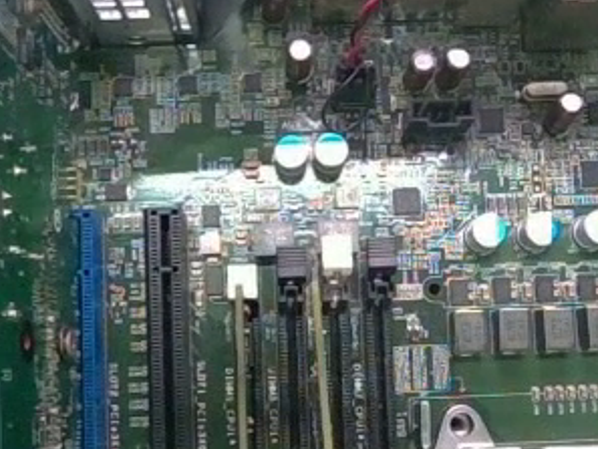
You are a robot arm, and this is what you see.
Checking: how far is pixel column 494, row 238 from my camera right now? about 18.4 centimeters
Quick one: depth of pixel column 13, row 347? about 13.4 centimeters
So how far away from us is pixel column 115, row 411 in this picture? about 18.4 centimeters
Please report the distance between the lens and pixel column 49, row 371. about 15.1 centimeters
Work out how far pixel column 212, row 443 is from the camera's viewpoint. about 18.3 centimeters
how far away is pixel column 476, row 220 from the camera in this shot about 18.5 centimeters
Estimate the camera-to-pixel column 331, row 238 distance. about 17.4 centimeters
